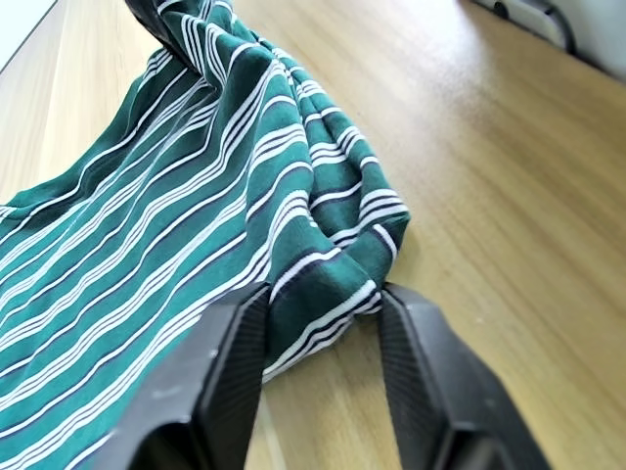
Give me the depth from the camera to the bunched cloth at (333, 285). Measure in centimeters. 8.3 cm.
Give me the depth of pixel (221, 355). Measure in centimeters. 6.1 cm.
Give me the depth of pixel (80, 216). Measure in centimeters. 20.0 cm.
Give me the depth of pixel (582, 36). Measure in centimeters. 8.8 cm.
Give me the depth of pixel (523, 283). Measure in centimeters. 8.0 cm.
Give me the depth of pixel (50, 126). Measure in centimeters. 31.1 cm.
